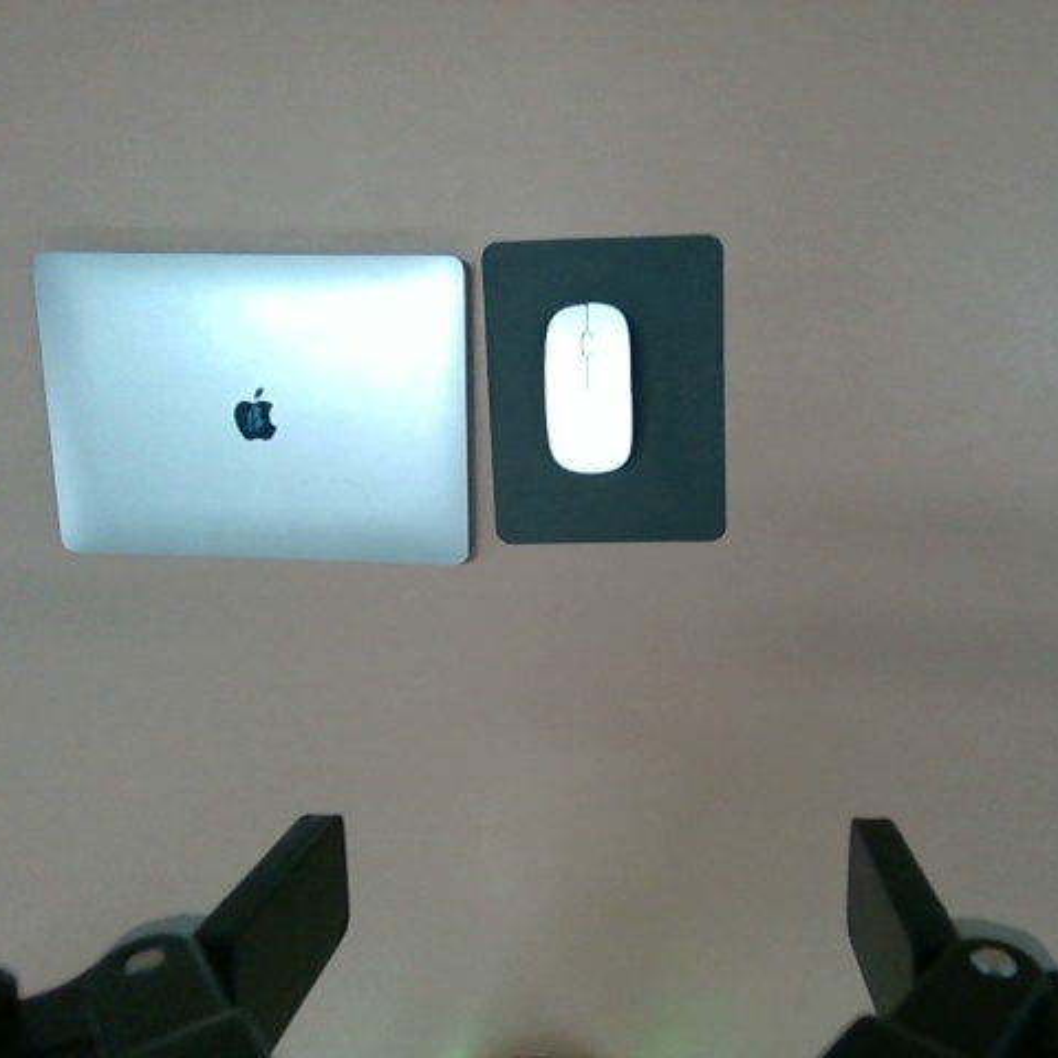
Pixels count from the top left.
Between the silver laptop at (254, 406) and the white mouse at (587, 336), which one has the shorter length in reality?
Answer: The white mouse.
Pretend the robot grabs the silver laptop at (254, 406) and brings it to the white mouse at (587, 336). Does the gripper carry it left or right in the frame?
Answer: Right.
